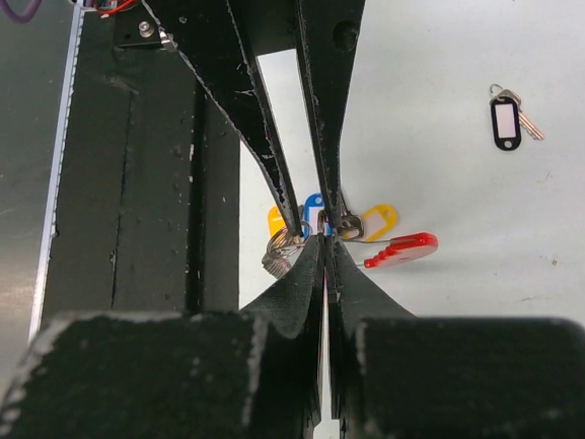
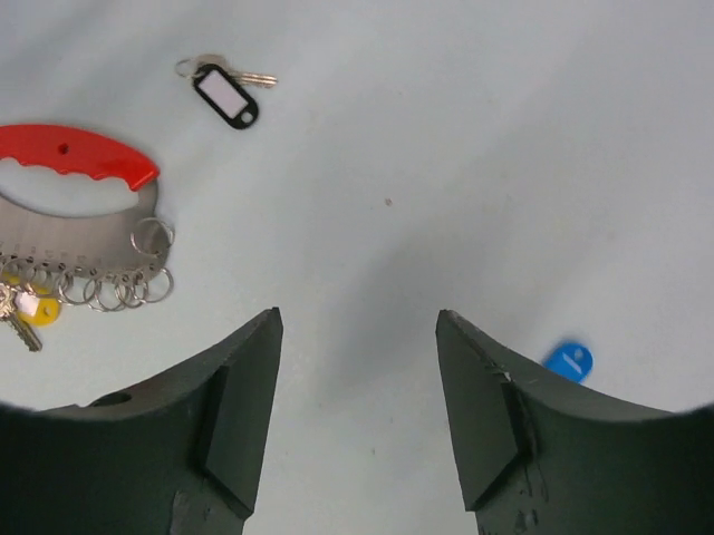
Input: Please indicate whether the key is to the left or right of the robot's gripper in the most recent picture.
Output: left
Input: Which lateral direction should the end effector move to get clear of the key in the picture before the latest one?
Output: left
